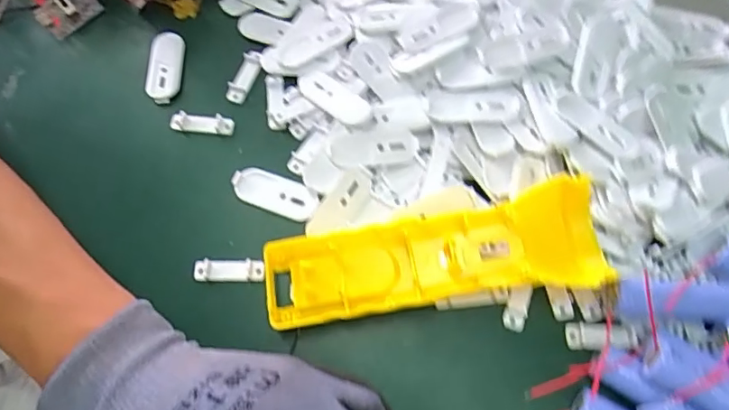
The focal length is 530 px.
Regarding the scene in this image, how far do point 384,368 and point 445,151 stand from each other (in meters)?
0.12

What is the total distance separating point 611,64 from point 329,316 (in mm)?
194

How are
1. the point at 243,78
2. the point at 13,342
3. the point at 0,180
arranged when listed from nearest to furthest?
1. the point at 13,342
2. the point at 0,180
3. the point at 243,78

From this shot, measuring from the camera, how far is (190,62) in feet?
1.09

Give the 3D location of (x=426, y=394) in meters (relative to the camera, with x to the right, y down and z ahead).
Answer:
(0.030, 0.093, 0.261)

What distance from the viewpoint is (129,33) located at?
13.73 inches

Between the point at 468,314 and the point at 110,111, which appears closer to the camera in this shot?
the point at 468,314

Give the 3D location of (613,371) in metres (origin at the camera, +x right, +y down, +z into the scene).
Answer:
(0.109, 0.073, 0.232)

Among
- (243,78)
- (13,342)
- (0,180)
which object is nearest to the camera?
(13,342)

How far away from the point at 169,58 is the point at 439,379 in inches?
9.80

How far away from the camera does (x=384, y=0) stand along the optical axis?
314mm

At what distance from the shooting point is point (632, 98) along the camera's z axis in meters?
0.27

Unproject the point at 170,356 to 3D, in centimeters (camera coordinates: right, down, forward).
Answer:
(-8.4, 6.5, 22.8)

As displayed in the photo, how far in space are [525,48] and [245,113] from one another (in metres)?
0.17

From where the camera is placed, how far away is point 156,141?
1.047 feet

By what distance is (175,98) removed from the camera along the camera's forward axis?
1.054 ft

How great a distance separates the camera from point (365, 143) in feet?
0.95

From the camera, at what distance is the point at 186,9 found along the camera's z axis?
1.130 feet

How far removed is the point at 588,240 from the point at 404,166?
10.1 cm

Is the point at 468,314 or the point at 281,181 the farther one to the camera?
the point at 281,181

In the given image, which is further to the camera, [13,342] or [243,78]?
[243,78]

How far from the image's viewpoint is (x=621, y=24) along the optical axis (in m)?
0.28

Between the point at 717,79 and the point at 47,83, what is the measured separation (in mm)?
392
